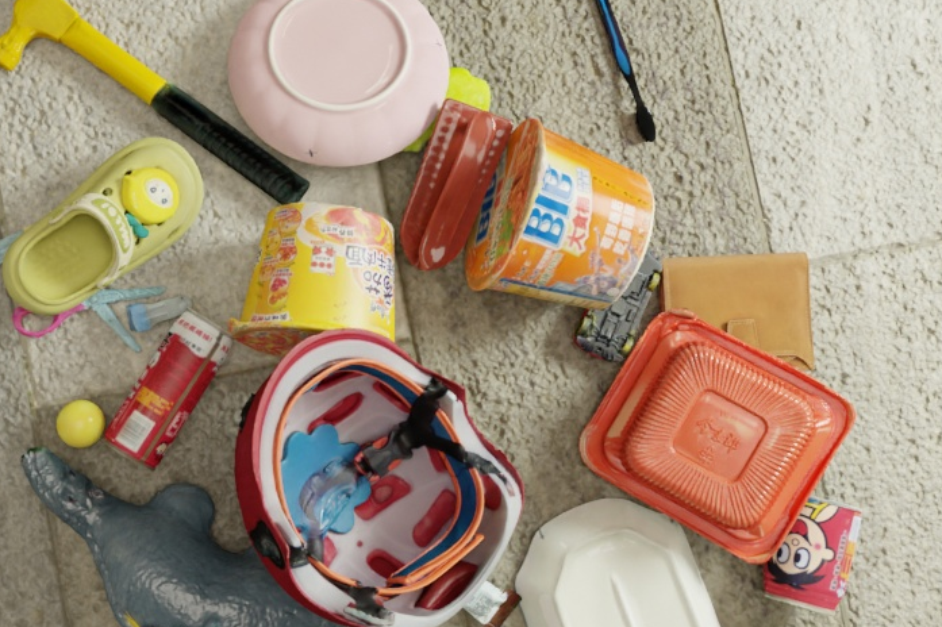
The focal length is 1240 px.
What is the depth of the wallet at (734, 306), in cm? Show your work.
Edges: (662, 309), (810, 309)
Actual size parallel to the image plane ≈ 13.0 cm
Size in the image = 810 - 662 = 148 px
Depth = focal length · actual size / size in the image = 1240 · 13.0 / 148 = 108.9 cm
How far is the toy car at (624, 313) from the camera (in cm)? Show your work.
Edges: (651, 253), (598, 357)
Actual size parallel to the image plane ≈ 10.2 cm
Size in the image = √((651 - 598)² + (357 - 253)²) = 117 px
Depth = focal length · actual size / size in the image = 1240 · 10.2 / 117 = 108.1 cm
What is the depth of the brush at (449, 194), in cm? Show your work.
Edges: (480, 110), (420, 269)
Actual size parallel to the image plane ≈ 14.5 cm
Size in the image = √((480 - 420)² + (269 - 110)²) = 170 px
Depth = focal length · actual size / size in the image = 1240 · 14.5 / 170 = 105.8 cm
